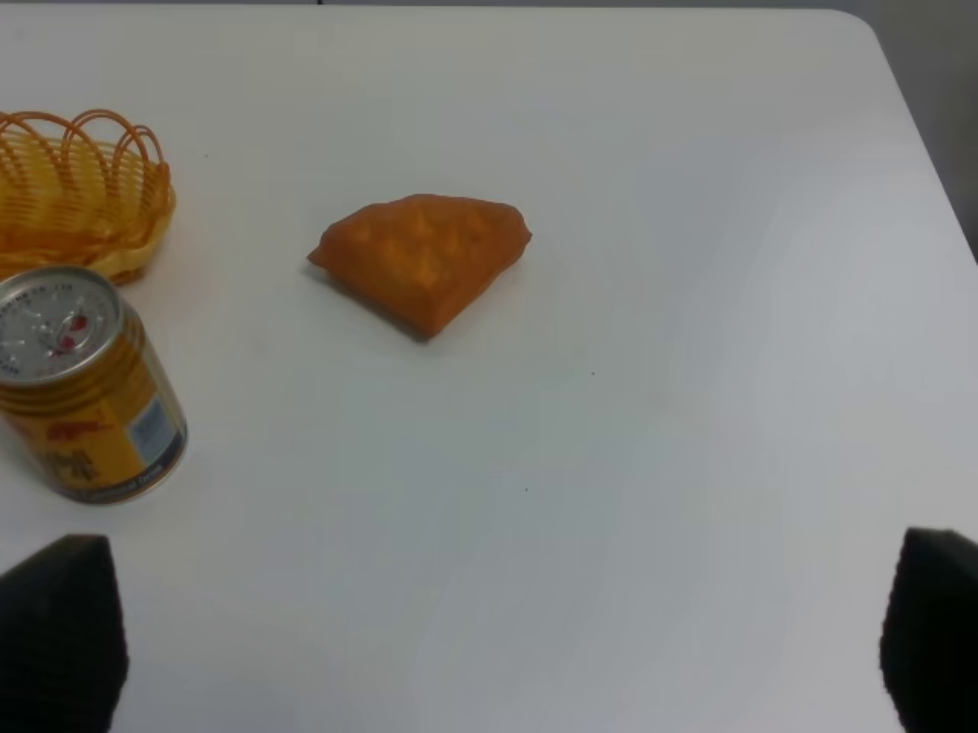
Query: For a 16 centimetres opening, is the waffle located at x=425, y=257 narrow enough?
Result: Yes
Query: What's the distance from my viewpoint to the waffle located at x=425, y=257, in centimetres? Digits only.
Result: 47.1
